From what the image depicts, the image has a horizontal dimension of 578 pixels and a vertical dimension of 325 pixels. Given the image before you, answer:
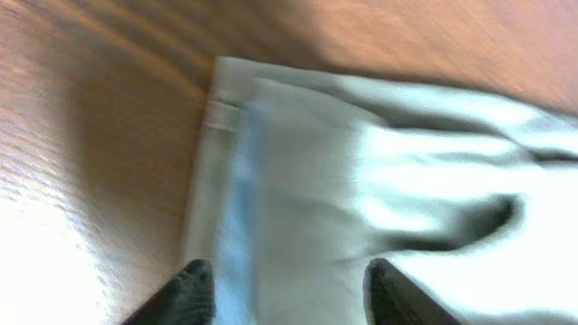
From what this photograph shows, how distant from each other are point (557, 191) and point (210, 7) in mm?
283

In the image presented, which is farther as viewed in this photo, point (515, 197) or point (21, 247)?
point (515, 197)

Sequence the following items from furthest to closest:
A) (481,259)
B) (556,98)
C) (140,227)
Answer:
(556,98)
(481,259)
(140,227)

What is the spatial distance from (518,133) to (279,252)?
0.638 ft

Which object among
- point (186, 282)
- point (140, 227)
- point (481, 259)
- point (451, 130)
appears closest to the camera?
point (186, 282)

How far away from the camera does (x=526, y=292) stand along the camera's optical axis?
0.28m

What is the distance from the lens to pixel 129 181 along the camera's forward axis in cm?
15.5

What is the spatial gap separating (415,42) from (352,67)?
49mm

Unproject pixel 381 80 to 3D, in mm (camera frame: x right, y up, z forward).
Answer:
(52, 46, 208)

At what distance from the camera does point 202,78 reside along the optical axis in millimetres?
164

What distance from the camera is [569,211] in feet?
0.97

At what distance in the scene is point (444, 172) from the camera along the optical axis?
0.733 feet

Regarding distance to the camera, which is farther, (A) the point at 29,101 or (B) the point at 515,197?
(B) the point at 515,197

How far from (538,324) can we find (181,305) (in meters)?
0.32

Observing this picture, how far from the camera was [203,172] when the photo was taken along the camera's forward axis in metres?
0.17

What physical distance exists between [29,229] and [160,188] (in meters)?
0.05

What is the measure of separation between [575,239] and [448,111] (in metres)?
0.18

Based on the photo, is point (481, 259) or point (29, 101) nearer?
point (29, 101)

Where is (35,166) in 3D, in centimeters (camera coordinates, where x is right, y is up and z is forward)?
(-9.5, -0.1, 13.9)

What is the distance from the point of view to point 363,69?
20.2 centimetres

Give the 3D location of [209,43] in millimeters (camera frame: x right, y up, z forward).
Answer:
(-35, 53, 164)

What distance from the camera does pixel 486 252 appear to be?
251 mm

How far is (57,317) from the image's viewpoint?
0.15 m
